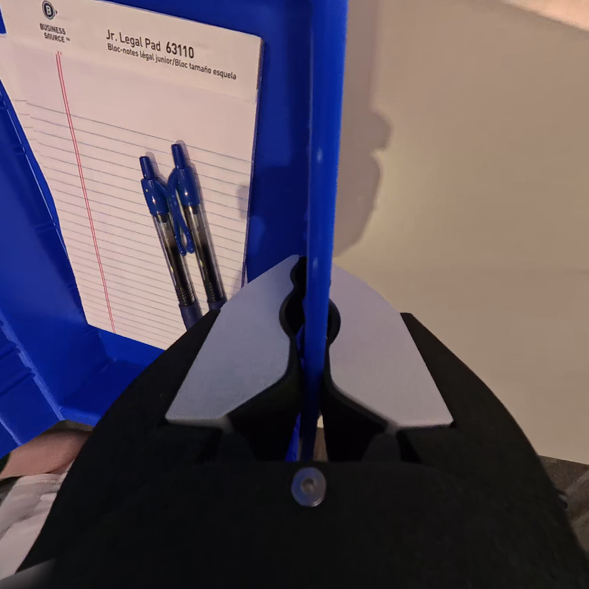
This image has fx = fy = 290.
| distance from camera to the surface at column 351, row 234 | 30.0 centimeters |
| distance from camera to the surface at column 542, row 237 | 26.8 centimeters |
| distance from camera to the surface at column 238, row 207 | 15.8 centimeters |
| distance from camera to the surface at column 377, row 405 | 6.5 centimeters |
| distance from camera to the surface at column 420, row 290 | 32.0 centimeters |
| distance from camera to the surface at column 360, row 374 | 7.3 centimeters |
